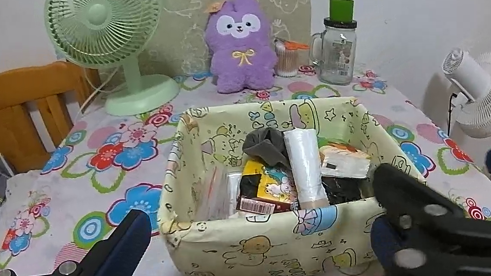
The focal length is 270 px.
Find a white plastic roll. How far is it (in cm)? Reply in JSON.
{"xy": [302, 167], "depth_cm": 21.7}
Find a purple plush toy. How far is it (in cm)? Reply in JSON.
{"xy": [242, 44], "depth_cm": 50.5}
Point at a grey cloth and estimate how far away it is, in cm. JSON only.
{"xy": [265, 144], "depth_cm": 24.2}
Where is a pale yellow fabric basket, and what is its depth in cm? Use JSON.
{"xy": [257, 249], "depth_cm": 16.4}
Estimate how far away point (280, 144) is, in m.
0.243
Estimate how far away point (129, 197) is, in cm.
29.9
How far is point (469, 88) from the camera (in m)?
0.578
